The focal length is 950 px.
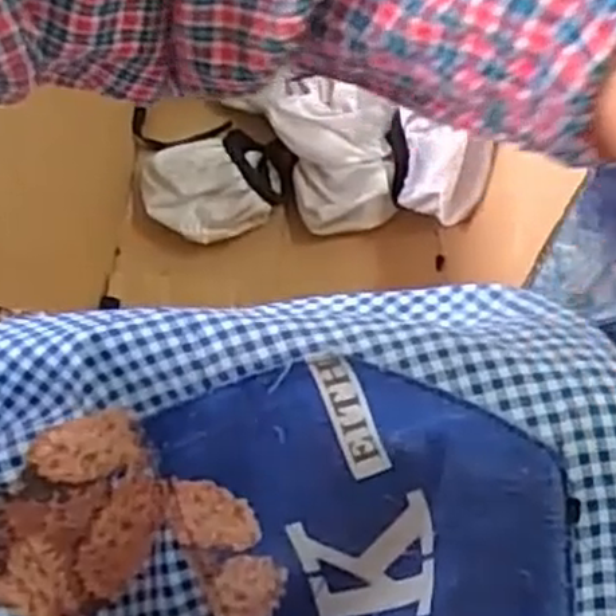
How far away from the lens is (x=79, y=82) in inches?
13.69

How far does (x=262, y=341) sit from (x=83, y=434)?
8.7 cm

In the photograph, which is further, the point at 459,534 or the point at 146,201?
the point at 146,201

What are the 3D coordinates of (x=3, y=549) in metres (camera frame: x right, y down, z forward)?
(-0.134, 0.106, 0.420)

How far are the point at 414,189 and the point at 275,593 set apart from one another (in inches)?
16.91

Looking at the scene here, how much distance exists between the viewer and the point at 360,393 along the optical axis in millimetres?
411

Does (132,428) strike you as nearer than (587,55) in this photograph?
No

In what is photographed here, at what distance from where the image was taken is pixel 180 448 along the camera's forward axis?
41.7cm

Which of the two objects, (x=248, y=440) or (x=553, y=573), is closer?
(x=553, y=573)

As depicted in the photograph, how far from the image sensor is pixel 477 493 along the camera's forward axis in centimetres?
38.4

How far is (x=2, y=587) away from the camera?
40.9 centimetres

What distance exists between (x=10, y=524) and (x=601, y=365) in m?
0.267

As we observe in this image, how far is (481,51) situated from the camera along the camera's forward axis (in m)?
0.251

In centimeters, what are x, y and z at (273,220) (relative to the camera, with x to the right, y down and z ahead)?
(-3.1, -7.7, 82.7)

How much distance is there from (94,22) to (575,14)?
15.3 centimetres

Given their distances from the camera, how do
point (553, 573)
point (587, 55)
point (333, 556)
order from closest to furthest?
point (587, 55) < point (553, 573) < point (333, 556)

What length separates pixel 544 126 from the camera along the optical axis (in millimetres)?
247

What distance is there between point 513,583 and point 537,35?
220 mm

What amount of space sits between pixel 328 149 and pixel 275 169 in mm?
70

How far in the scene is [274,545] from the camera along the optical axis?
0.416 meters

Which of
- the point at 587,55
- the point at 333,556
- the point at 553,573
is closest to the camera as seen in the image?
the point at 587,55

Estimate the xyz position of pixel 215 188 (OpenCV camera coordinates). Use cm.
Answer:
(-8.0, -10.3, 81.1)

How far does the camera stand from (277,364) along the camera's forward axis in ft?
1.371
